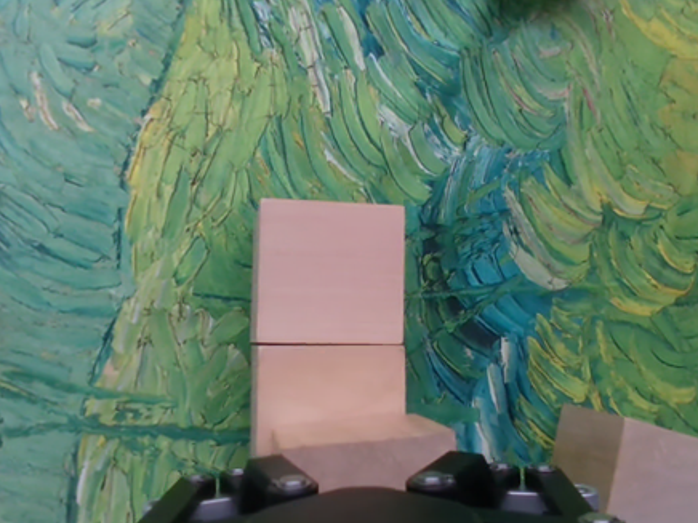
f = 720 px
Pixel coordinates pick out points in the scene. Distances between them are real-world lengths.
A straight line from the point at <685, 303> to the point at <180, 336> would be 10 inches long.
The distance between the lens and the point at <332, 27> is 14 inches.
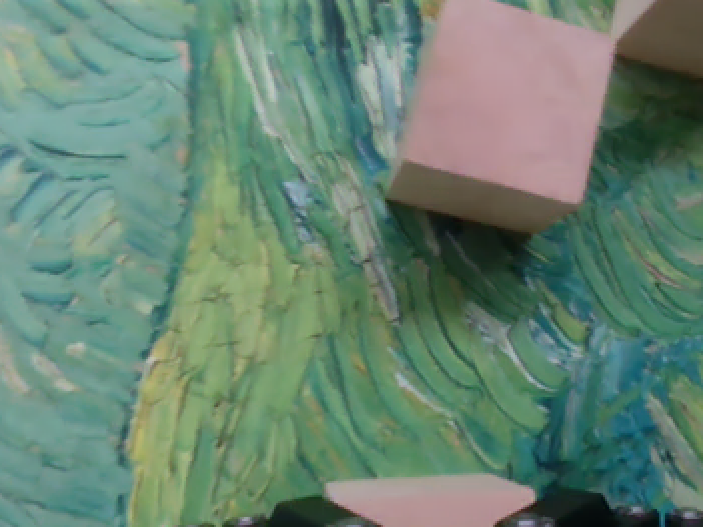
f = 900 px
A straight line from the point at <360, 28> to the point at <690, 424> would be 8 inches long.
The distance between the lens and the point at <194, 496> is 12 inches.
